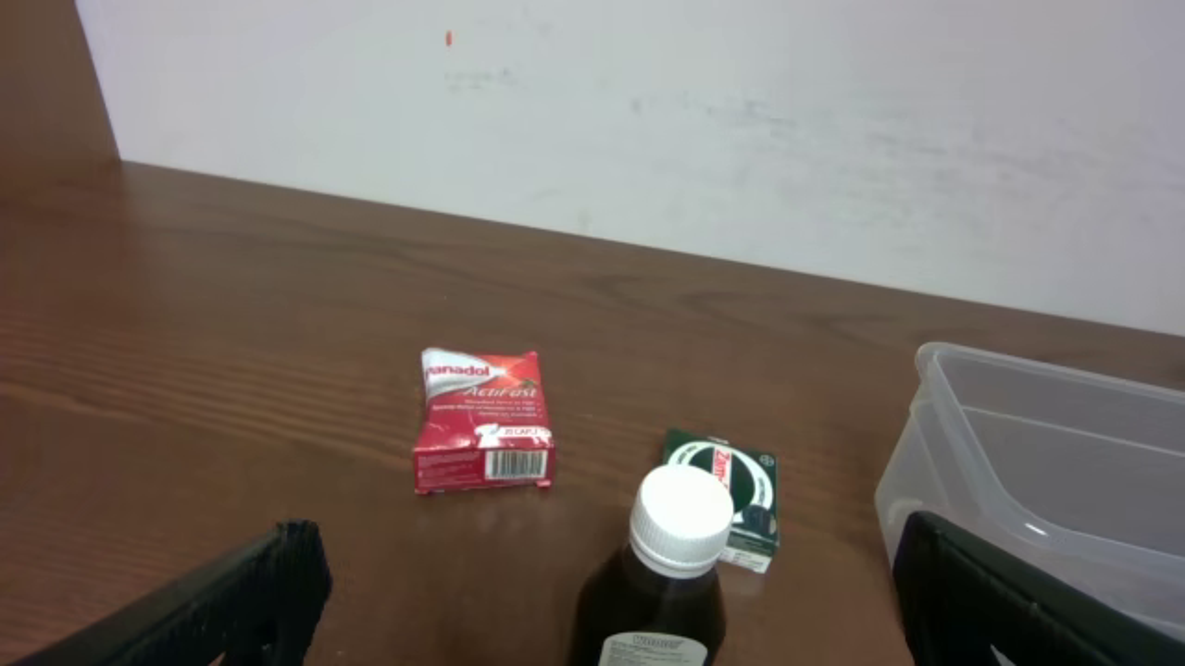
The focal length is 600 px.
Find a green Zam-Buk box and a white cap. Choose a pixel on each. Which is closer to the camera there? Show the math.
Green Zam-Buk box: at (743, 468), depth ≈ 31.7 cm
White cap: at (680, 520), depth ≈ 17.5 cm
Depths: 17.5 < 31.7
Answer: white cap
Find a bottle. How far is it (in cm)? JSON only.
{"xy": [652, 604], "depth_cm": 18.6}
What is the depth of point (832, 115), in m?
0.522
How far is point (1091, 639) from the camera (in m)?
0.059
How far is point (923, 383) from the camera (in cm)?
28.9
